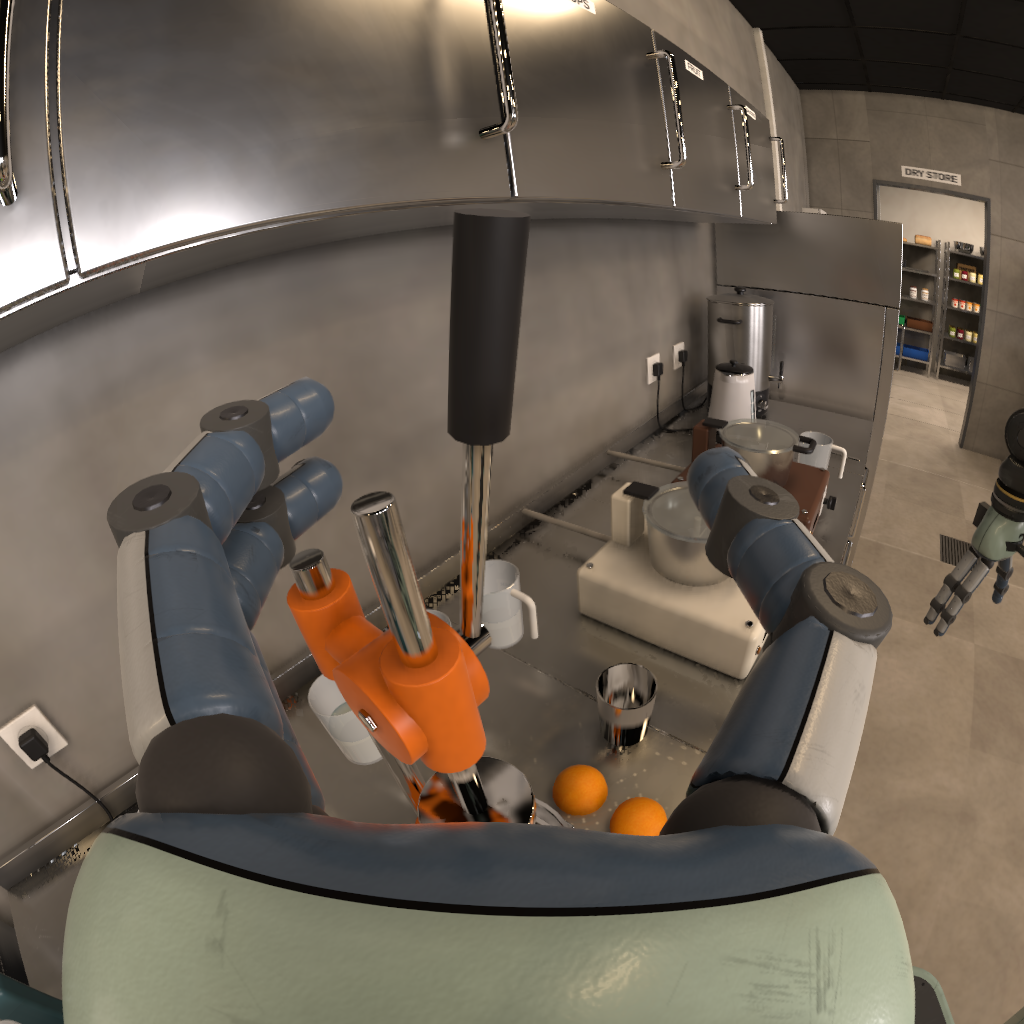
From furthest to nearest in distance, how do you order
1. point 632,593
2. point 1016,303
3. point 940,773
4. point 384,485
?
point 1016,303, point 940,773, point 384,485, point 632,593

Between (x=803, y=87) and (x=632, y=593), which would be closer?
(x=632, y=593)

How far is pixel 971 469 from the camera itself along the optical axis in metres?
2.705

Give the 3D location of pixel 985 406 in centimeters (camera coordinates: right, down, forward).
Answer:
(382.5, -85.2, 271.5)

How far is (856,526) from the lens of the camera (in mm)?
1630

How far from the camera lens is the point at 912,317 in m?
4.677

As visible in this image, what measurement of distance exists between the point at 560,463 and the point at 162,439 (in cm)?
89.3

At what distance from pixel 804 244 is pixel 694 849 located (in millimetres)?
1981

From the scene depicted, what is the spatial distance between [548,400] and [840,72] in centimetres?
364.5

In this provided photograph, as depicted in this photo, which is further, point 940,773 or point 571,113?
point 940,773

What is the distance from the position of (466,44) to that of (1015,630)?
2853 millimetres

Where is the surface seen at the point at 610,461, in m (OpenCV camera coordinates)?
(0.273, -0.140, 1.370)

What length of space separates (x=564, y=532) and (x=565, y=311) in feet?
1.656

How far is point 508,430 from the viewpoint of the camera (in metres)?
0.214

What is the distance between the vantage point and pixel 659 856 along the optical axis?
3.3cm

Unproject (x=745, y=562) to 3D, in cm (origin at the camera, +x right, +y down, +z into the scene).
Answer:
(4.8, 1.0, 9.6)

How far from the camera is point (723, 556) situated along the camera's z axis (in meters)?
0.108

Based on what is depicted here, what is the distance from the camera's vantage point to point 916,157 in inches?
87.35

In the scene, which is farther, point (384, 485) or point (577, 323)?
point (577, 323)

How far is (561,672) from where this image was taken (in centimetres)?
76.0

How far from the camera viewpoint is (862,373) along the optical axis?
4.868 feet

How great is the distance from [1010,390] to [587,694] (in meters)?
4.411

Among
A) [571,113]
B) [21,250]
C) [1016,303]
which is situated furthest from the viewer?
[1016,303]
